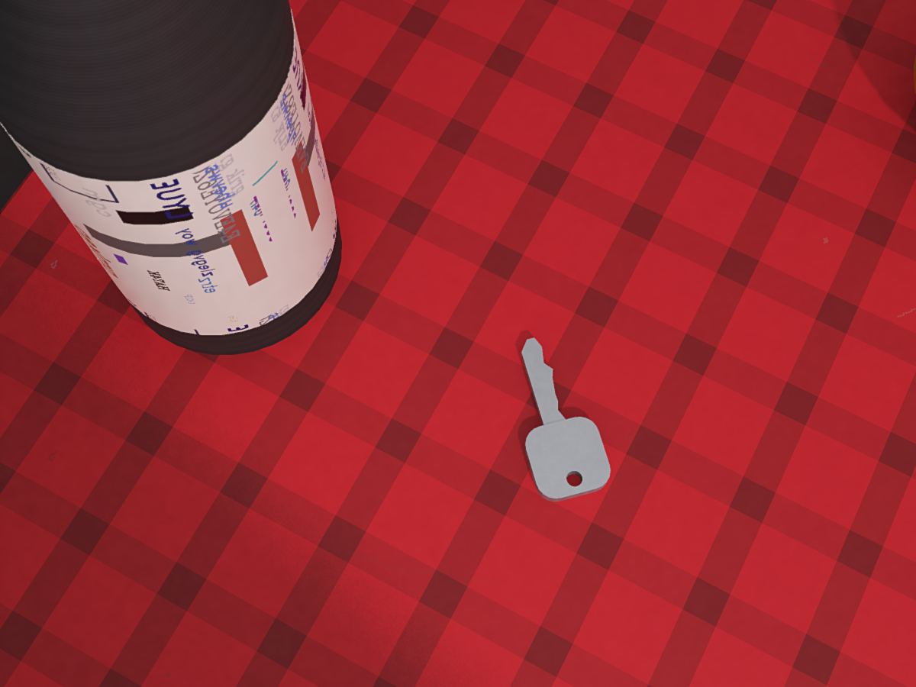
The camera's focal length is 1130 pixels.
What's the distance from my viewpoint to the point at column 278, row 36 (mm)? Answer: 204 millimetres.
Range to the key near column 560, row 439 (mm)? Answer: Depth: 283 millimetres.
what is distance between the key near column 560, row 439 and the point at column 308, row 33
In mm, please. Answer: Close to 142 millimetres.
